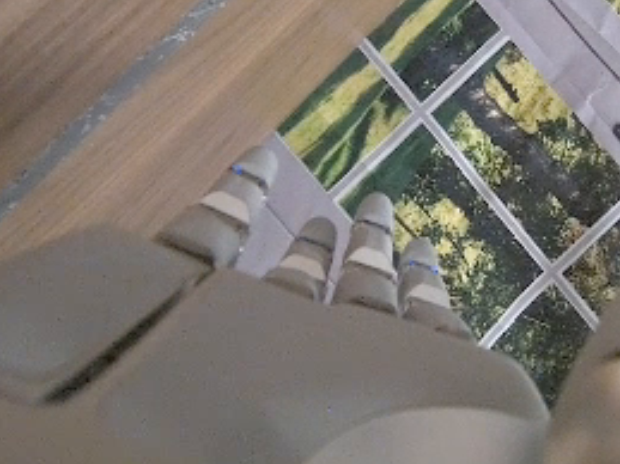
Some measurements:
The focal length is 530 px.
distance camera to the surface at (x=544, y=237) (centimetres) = 49.3
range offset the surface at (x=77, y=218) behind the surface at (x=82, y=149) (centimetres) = 6.1
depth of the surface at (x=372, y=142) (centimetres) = 51.4
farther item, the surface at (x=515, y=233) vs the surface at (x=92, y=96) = surface at (x=515, y=233)
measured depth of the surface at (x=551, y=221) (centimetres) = 49.0
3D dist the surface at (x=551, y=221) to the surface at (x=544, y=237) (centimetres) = 1.7
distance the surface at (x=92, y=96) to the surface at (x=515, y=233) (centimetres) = 38.3
